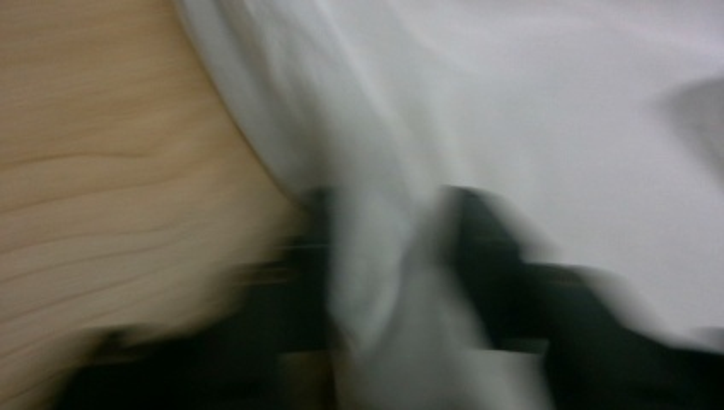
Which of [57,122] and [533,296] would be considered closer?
[533,296]

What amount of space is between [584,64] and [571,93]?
0.068ft

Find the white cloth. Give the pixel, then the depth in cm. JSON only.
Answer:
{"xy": [385, 282], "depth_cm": 9.1}

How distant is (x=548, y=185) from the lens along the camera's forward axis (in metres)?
0.131

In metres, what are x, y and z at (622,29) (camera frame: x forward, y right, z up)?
(0.185, 0.131, 0.089)

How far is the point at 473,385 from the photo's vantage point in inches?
3.25

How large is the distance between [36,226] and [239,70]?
0.070m

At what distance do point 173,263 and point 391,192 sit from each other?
64mm

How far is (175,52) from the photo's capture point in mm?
126

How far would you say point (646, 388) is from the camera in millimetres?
49

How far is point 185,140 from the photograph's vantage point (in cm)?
11.8

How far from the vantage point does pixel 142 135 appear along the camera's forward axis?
4.55 inches

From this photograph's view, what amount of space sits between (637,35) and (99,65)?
0.240 meters

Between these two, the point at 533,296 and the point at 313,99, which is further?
the point at 313,99

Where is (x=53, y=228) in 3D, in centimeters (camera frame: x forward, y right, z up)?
(10.0, -8.4, -0.6)

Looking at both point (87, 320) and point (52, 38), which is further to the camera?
point (52, 38)

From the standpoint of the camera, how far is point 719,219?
139 millimetres

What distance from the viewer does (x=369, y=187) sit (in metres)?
0.102
